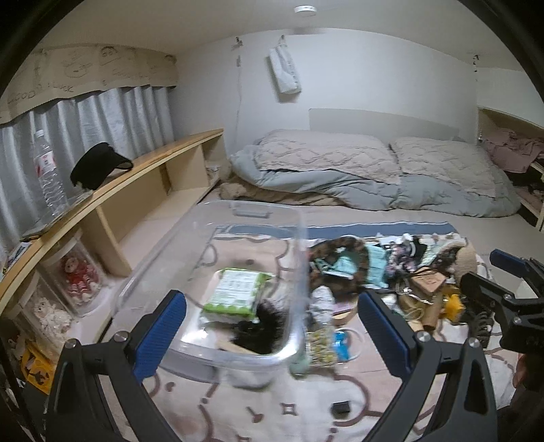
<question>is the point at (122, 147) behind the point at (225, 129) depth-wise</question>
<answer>no</answer>
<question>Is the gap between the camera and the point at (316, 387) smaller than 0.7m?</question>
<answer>yes</answer>
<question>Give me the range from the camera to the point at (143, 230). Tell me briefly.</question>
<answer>Around 0.786m.</answer>
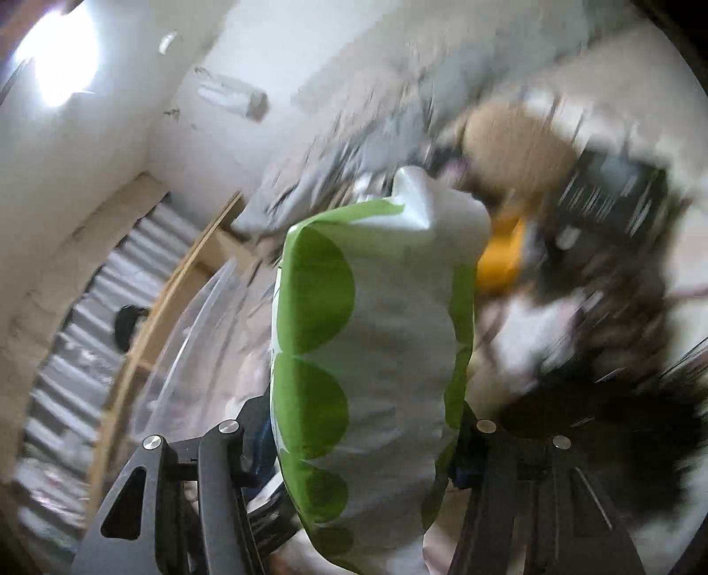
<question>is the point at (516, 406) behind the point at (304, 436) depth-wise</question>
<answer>yes</answer>
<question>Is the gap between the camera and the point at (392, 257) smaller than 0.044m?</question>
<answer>no</answer>
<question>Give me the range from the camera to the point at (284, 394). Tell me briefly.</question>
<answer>Around 0.062m.</answer>
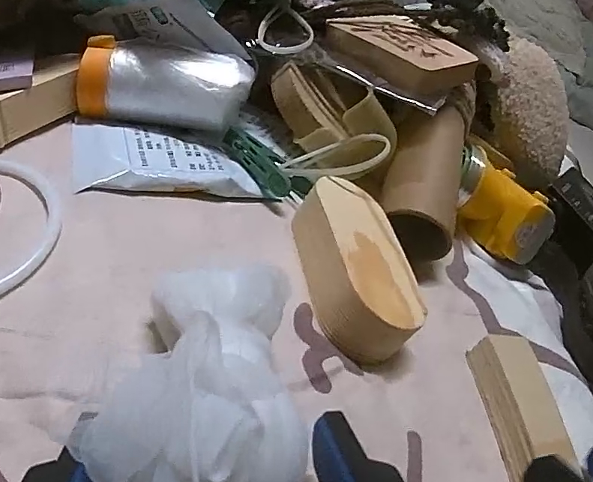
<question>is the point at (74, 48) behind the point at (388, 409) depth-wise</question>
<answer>yes</answer>
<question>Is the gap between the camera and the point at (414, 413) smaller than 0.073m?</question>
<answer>no</answer>
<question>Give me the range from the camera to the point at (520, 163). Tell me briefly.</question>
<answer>Around 0.331m.</answer>
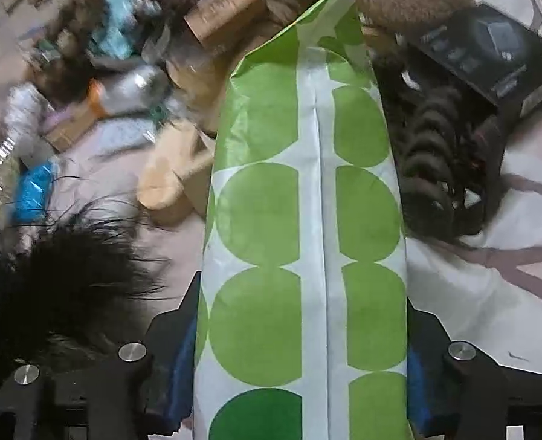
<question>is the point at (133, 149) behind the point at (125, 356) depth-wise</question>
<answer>yes</answer>
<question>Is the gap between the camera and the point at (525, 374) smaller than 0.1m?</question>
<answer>yes</answer>
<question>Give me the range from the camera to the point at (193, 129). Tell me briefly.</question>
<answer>Around 0.293m.</answer>
